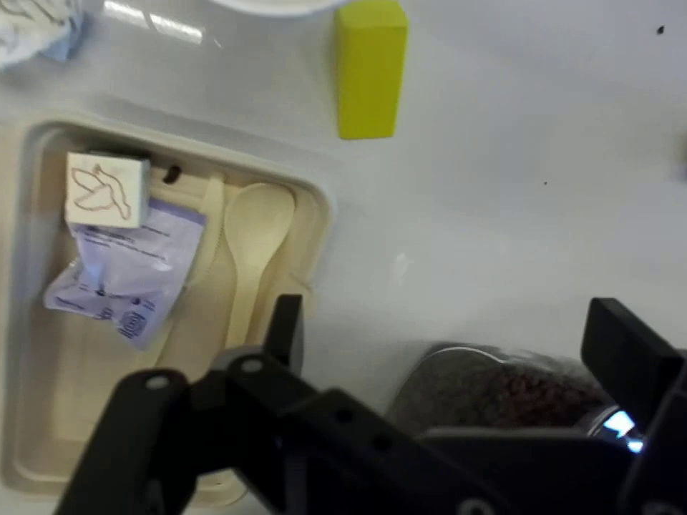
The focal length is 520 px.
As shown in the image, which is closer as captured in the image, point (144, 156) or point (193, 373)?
point (144, 156)

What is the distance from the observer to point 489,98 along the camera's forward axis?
0.914 feet

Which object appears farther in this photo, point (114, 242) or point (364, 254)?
point (364, 254)

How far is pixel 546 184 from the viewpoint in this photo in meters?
0.309

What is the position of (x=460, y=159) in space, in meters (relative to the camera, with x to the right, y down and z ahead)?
(0.065, -0.055, 0.291)

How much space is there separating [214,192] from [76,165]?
63mm

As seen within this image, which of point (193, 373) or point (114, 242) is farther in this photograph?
point (193, 373)

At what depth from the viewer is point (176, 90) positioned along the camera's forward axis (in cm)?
24.7

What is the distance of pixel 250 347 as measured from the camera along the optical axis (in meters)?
0.125

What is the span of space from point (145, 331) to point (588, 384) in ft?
0.785

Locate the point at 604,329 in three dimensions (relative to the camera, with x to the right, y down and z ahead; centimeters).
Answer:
(7.3, 2.0, 14.7)

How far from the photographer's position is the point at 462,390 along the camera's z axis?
295 mm

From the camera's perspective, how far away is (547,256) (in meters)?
0.333

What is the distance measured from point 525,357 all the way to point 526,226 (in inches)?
3.93

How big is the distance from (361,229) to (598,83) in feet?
0.495

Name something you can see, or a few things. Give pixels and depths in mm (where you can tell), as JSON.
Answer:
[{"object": "white square block", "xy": [106, 192], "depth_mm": 231}, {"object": "pale open clamshell tray", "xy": [92, 382], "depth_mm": 307}, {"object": "yellow block", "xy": [372, 71]}, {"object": "purple packet", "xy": [139, 264], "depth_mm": 269}]

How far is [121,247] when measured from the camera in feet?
0.863

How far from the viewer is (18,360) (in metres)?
0.282
